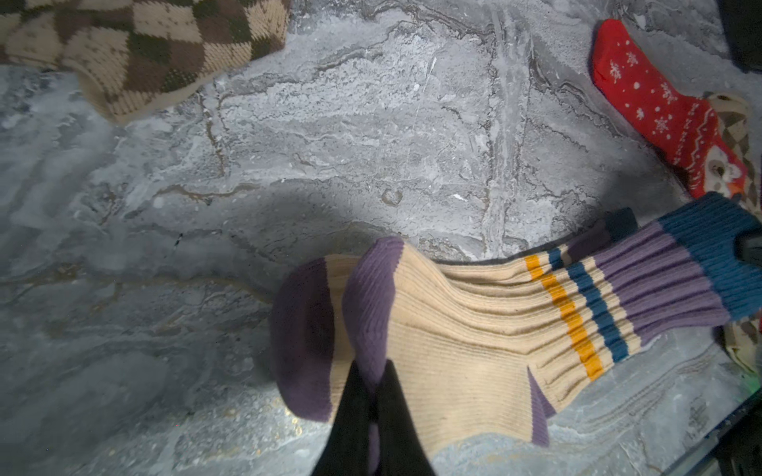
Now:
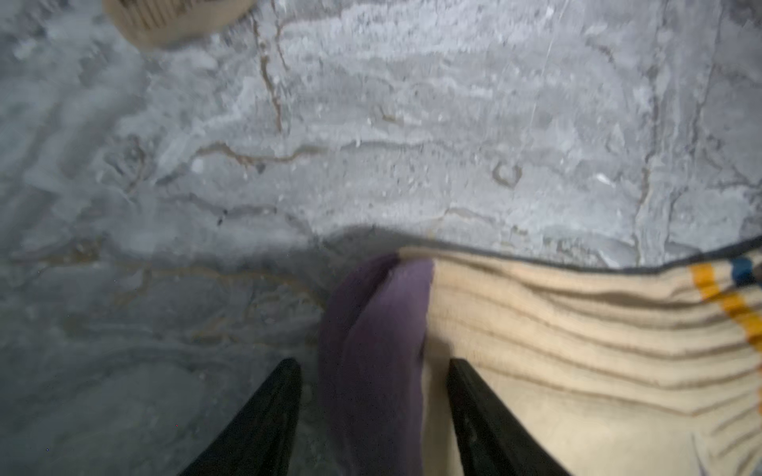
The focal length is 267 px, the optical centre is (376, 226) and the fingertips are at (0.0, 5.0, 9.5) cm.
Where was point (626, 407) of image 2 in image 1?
[491, 351]
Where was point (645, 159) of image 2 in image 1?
[486, 182]
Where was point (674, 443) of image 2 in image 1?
[516, 372]
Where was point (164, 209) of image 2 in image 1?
[131, 236]
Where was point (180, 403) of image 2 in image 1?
[148, 381]
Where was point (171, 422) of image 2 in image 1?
[141, 396]
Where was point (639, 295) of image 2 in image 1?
[491, 278]
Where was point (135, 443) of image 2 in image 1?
[110, 416]
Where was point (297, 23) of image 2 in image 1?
[234, 97]
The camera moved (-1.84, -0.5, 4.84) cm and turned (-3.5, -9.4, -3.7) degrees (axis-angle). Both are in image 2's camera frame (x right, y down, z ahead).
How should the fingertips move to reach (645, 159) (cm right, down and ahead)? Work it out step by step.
In image 1: (486, 182)
Lens distortion: small
Without the rotation = (486, 182) rotated by (3.5, 9.4, 3.7) degrees = (547, 170)
Shift in x = 547 − 645 = -98 px
Pixels from centre = 547 − 376 = 171 px
Depth = (focal length × move right − pixels from centre × move ahead) ÷ shift = (267 × (-1.84) − 171 × 4.84) ÷ (-98) = (-491.28 − 827.64) ÷ (-98) = -1318.92 ÷ (-98) = 13.5 cm
Right of the camera ≈ 13.7 cm
Down from the camera ≈ -3.2 cm
From the fingertips = (right, down, depth) − fingertips = (13.7, -3.2, 13.5) − (0.0, 5.0, 9.5) = (13.7, -8.2, 4.0) cm
Between the fingers? no
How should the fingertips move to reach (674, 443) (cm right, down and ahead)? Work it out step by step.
In image 1: (516, 372)
Lens distortion: small
Without the rotation = (516, 372) rotated by (3.5, 9.4, 3.7) degrees = (561, 376)
Shift in x = 561 − 674 = -113 px
Pixels from centre = 561 − 376 = 185 px
Depth = (focal length × move right − pixels from centre × move ahead) ÷ shift = (267 × (-1.84) − 185 × 4.84) ÷ (-113) = (-491.28 − 895.4) ÷ (-113) = -1386.68 ÷ (-113) = 12.3 cm
Right of the camera ≈ 13.8 cm
Down from the camera ≈ 9.4 cm
From the fingertips = (right, down, depth) − fingertips = (13.8, 9.4, 12.3) − (0.0, 5.0, 9.5) = (13.8, 4.4, 2.8) cm
Between the fingers? no
